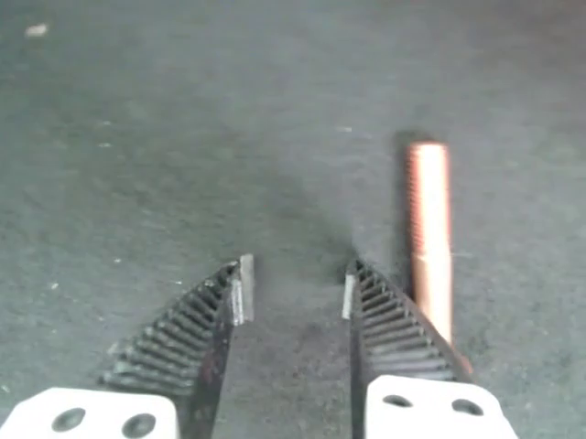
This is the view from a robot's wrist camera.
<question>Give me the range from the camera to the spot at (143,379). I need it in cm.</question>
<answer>9.0</answer>
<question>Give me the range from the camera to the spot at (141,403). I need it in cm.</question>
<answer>7.7</answer>
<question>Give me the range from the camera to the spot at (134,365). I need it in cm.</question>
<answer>9.2</answer>
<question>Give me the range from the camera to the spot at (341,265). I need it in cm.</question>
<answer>15.6</answer>
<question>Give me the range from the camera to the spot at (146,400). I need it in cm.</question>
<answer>7.8</answer>
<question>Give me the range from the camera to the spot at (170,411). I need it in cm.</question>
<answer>7.6</answer>
